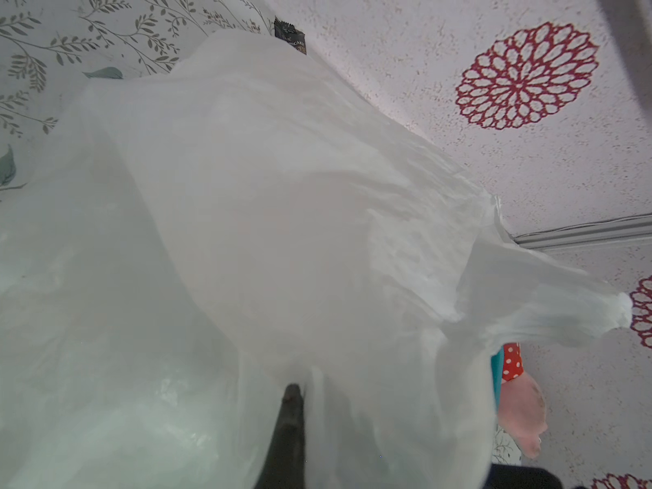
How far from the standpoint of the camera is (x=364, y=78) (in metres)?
0.483

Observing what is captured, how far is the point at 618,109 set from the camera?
448mm

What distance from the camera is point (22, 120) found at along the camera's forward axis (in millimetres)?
214

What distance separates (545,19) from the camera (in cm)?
36.8

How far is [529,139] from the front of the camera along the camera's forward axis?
52.4 centimetres

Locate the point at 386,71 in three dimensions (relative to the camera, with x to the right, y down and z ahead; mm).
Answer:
(101, -273, 465)

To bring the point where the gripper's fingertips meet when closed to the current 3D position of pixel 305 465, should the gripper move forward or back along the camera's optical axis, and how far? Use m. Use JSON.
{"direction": "back", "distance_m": 0.032}

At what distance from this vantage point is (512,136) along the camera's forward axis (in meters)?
0.526

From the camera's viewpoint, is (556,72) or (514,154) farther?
(514,154)

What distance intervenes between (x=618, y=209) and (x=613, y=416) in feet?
1.316

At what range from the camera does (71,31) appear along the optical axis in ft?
0.802

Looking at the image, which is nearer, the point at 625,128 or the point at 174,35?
the point at 174,35

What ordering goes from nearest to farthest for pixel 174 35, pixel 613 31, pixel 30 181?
1. pixel 30 181
2. pixel 174 35
3. pixel 613 31

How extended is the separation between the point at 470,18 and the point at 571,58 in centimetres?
15.6

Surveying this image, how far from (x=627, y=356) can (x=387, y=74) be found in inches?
28.58

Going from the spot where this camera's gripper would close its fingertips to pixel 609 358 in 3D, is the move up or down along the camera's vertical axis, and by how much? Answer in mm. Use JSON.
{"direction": "down", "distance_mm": 179}

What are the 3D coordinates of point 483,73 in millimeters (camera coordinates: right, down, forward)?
(244, -251, 440)

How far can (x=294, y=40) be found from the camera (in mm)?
375

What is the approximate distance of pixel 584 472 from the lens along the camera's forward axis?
23.30 inches

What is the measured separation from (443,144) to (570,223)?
15.68 inches

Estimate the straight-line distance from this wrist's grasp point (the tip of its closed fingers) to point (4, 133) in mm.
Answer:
311

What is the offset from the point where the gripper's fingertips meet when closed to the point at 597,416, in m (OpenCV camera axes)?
(0.569, 0.285, 0.510)

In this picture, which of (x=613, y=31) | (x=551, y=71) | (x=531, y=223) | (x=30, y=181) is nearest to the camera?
(x=30, y=181)

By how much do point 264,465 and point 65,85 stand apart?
0.337 metres

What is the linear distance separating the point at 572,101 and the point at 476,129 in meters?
0.132

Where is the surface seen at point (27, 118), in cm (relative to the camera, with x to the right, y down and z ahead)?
(-25.4, -10.1, 21.6)
